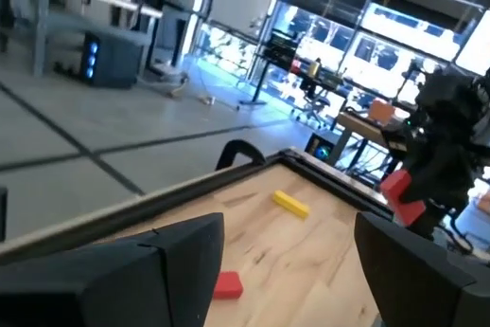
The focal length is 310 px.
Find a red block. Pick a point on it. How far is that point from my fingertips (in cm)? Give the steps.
Where the fingertips would meet: pixel (290, 227), depth: about 11.0 cm
Red block: pixel (228, 287), depth: about 35.2 cm
Forward = object depth - fingertip depth = 35.2 - 11.0 = 24.2 cm
Right of the fingertips: about -4.9 cm
Down from the fingertips: about 11.2 cm
Distance = sqrt(forward^2 + right^2 + down^2) = sqrt(24.2^2 + (-4.9)^2 + 11.2^2) = 27.1 cm
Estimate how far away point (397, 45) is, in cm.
408.2
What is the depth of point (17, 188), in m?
1.556
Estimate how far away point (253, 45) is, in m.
4.622
